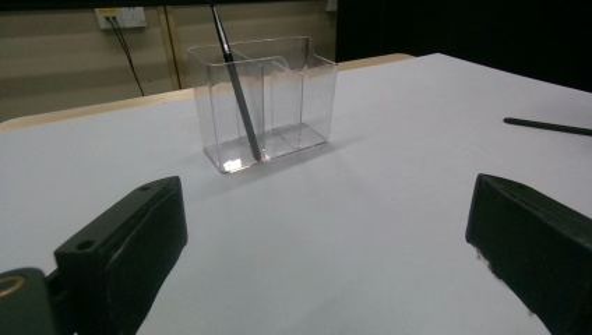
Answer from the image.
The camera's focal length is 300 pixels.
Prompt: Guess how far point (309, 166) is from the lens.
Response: 29.6 cm

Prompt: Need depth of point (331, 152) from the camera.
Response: 31.9 cm

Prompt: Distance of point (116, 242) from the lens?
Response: 6.0 cm

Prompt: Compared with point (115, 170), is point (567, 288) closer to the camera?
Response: yes

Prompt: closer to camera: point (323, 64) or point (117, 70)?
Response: point (323, 64)

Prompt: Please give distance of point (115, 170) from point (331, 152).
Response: 21.0 cm

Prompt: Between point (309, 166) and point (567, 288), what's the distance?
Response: 24.0 cm

